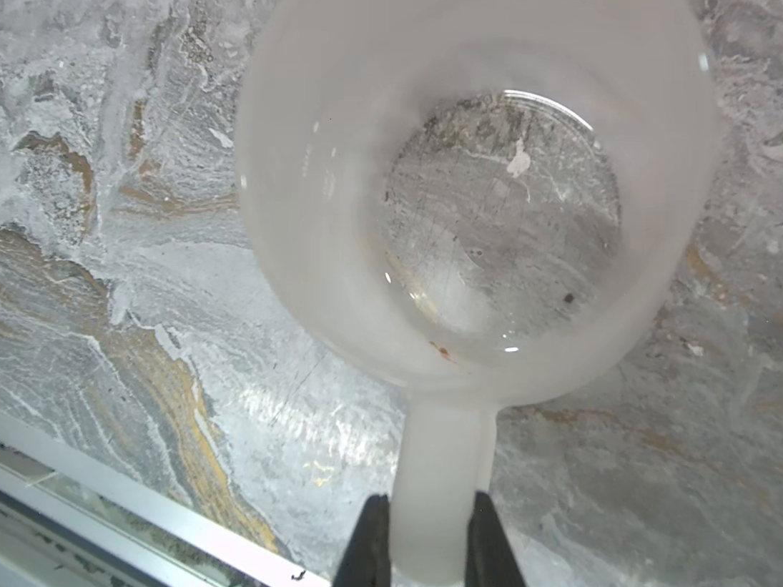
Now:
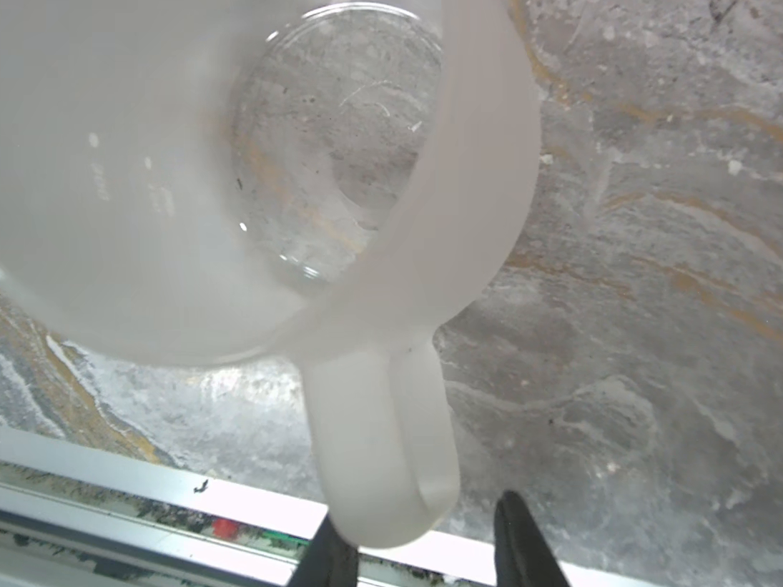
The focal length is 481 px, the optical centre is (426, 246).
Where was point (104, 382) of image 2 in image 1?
[239, 463]
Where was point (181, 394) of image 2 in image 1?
[309, 492]
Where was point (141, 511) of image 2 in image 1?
[232, 582]
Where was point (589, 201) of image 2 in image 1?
[735, 398]
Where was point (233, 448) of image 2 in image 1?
hidden
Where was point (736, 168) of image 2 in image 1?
out of view
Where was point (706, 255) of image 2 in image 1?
out of view
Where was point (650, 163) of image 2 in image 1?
out of view
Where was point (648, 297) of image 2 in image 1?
out of view
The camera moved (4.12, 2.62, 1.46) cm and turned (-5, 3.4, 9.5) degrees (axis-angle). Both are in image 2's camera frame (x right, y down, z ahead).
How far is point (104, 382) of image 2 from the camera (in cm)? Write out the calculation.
Same point in image 1: (239, 463)
Lens distortion: small, but non-square pixels can throw off triangulation
Estimated depth ≈ 15.7 cm
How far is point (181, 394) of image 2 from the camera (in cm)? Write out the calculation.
Same point in image 1: (309, 492)
Lens distortion: small, but non-square pixels can throw off triangulation
Estimated depth ≈ 15.4 cm
